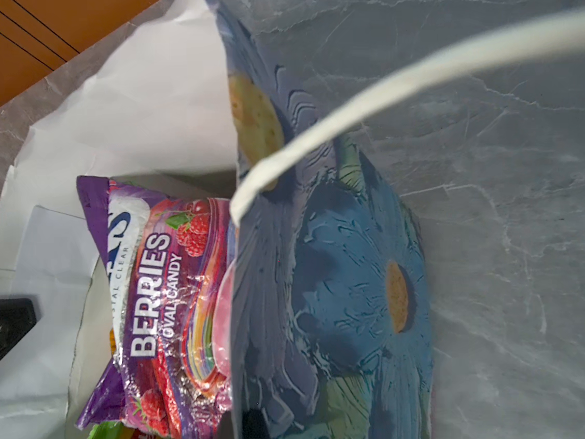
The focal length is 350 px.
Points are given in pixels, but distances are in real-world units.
d(the spot at pixel 63,219, the spot at pixel 567,241) = 0.36m.
the spot at pixel 60,190 distance from lens = 0.17m.
nearer of the spot at pixel 134,407 and the spot at pixel 63,219 = The spot at pixel 134,407.
the spot at pixel 134,407–the spot at pixel 498,436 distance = 0.27m.
depth reading for the spot at pixel 498,436 = 0.29m.
farther target (the spot at pixel 362,397, the spot at pixel 533,283) = The spot at pixel 533,283.
